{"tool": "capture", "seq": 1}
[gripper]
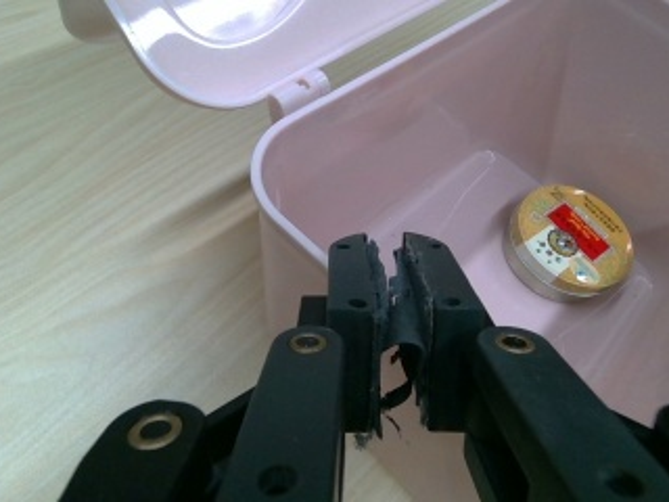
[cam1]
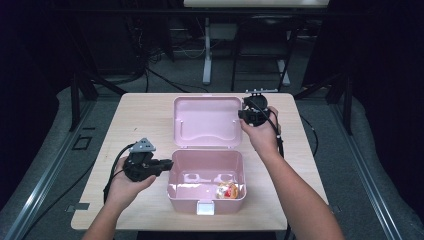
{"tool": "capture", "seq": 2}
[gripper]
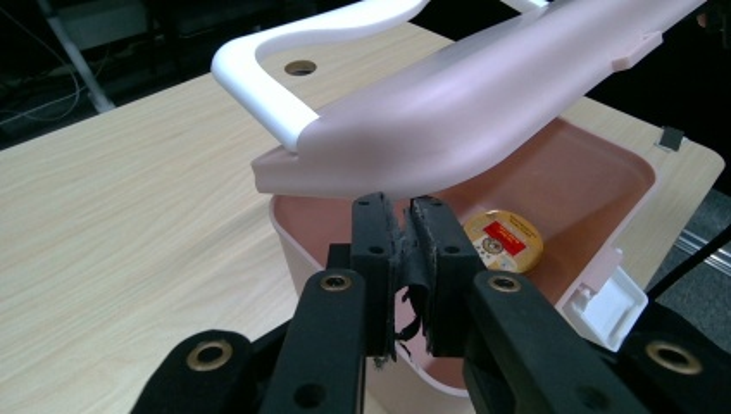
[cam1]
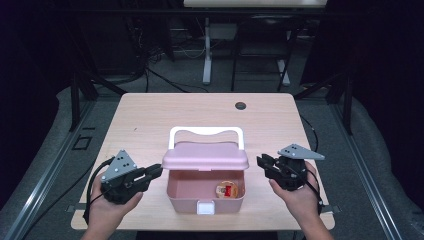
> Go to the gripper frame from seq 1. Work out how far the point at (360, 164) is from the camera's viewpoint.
19.6 centimetres
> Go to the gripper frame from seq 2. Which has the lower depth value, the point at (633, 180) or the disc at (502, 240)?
the point at (633, 180)
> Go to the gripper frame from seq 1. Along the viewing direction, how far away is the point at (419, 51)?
16.4 centimetres
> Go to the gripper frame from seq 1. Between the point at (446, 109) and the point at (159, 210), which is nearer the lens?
the point at (446, 109)
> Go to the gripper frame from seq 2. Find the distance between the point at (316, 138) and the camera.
15.0 centimetres
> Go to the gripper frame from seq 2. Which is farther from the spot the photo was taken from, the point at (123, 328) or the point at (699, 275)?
the point at (699, 275)
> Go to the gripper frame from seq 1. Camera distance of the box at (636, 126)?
23.8 centimetres
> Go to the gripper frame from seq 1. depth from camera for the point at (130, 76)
31.2 centimetres
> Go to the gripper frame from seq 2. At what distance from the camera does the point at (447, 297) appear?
7.8 centimetres
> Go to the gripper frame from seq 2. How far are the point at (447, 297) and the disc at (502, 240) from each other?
26.9 centimetres
